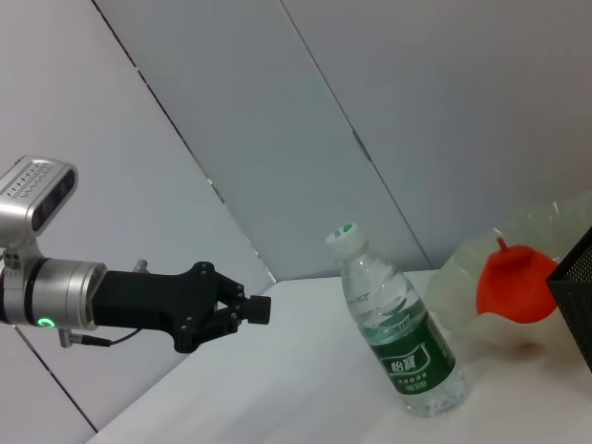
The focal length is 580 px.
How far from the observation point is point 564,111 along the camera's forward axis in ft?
1.813

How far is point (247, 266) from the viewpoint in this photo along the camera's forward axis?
43.69 inches

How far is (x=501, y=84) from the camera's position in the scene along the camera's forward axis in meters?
0.581

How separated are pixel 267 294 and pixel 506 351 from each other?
0.611 metres

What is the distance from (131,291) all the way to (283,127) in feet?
1.407

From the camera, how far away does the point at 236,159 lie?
0.986m

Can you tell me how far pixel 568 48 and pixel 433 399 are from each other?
0.333m

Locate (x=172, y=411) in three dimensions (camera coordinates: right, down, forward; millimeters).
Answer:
(-177, 271, 838)

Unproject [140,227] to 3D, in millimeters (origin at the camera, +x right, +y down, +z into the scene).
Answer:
(-268, 10, 1007)

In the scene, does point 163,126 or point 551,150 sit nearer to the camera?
point 551,150

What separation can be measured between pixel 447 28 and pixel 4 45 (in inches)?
27.01

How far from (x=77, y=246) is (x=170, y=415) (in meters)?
0.315

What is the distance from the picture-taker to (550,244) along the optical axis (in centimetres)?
60.7

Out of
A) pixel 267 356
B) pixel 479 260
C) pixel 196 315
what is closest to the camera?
pixel 196 315

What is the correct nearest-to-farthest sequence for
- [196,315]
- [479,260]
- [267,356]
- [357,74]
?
1. [196,315]
2. [479,260]
3. [357,74]
4. [267,356]

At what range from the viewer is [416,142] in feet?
2.291

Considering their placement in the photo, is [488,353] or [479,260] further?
[479,260]

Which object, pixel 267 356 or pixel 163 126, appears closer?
pixel 267 356

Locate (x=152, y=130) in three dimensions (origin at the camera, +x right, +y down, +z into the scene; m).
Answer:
(-0.254, -0.163, 1.032)

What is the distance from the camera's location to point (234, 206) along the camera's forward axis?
1079mm

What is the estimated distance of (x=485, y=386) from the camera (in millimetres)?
501

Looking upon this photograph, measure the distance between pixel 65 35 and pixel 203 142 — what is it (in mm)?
277

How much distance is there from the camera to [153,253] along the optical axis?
1.014m
